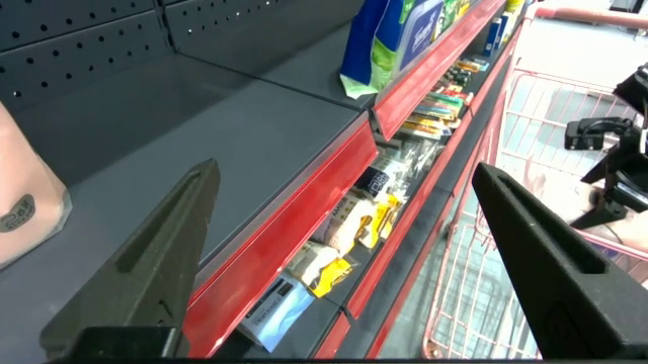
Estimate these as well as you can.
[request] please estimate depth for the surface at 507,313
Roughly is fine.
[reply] 45 inches
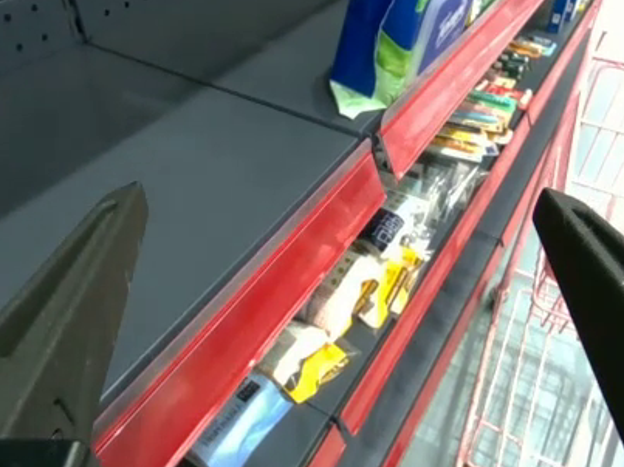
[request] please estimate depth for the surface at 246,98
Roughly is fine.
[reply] 16 inches
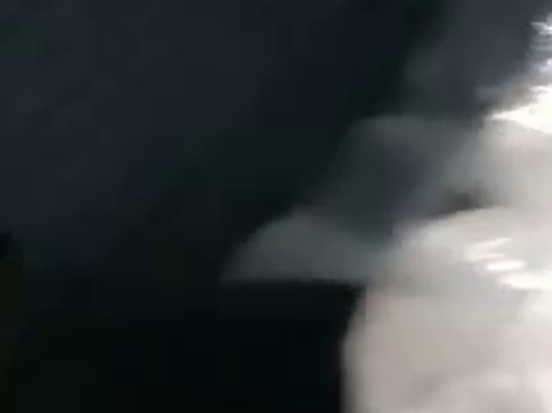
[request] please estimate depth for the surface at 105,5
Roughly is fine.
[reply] 15 inches
